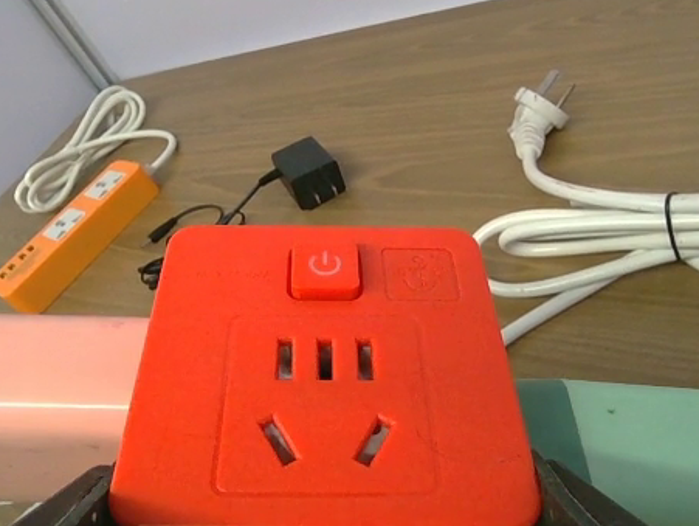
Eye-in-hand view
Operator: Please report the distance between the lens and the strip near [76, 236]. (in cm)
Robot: around 49.1 cm
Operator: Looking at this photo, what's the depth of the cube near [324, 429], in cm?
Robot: around 8.4 cm
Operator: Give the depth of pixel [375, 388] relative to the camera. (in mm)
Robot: around 89 mm
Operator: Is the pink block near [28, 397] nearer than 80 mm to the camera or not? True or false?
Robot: false
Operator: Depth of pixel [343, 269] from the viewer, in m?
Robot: around 0.101 m
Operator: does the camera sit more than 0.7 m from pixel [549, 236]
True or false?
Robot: false
